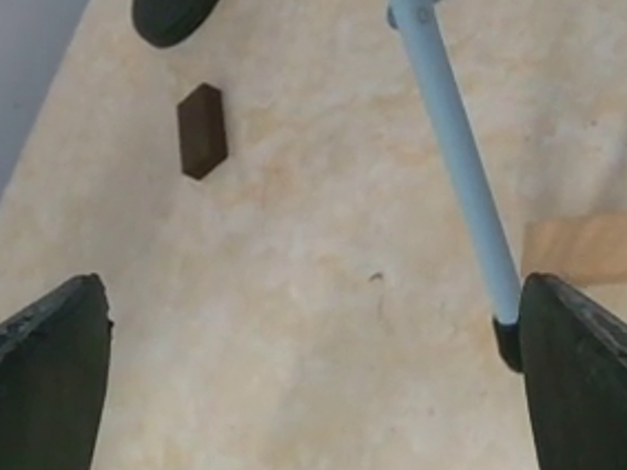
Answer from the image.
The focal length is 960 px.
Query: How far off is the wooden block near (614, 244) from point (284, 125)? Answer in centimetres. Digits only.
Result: 25
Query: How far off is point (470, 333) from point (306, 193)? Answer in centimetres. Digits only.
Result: 15
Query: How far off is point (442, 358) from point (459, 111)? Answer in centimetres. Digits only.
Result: 14
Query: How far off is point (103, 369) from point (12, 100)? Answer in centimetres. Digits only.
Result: 78
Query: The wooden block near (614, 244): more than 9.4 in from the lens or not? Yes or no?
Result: yes
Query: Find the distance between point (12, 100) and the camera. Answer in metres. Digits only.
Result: 0.88
